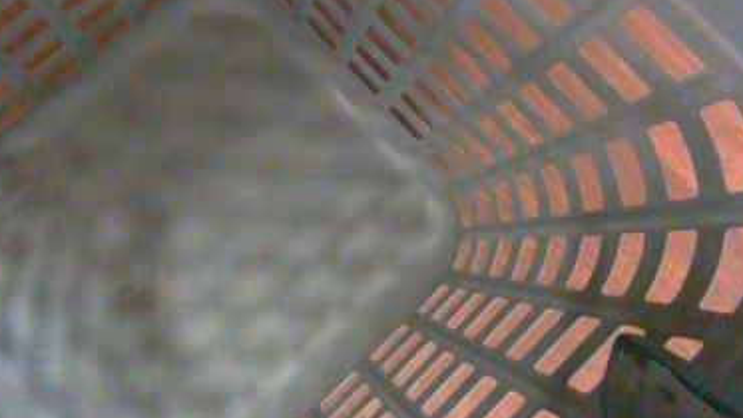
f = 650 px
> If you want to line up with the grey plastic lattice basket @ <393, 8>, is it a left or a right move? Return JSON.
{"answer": "right"}
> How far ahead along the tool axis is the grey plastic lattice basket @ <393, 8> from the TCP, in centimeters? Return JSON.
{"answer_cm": 22.2}
